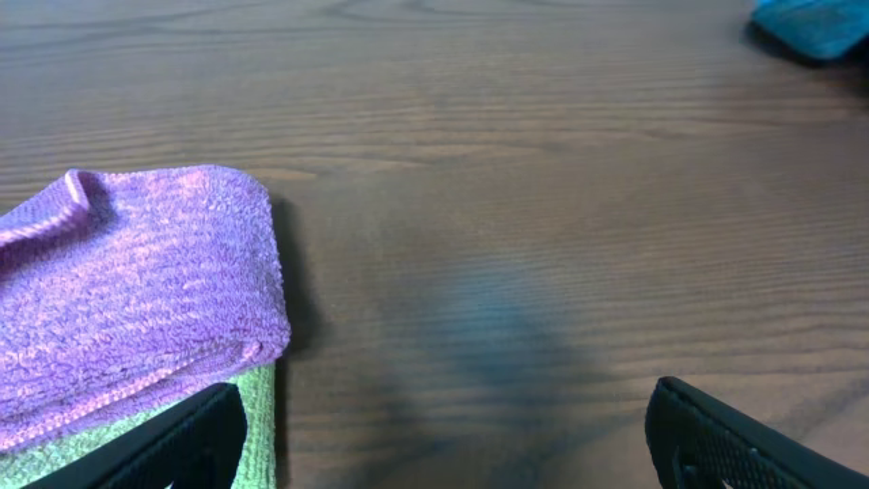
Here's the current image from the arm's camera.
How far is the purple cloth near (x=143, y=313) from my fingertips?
It's 13 centimetres.
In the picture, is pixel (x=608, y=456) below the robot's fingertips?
Yes.
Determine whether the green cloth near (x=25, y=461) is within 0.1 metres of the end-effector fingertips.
No.
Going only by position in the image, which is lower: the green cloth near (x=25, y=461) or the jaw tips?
The green cloth near (x=25, y=461) is lower in the image.
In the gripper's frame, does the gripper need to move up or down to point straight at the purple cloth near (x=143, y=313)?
You'd move down.
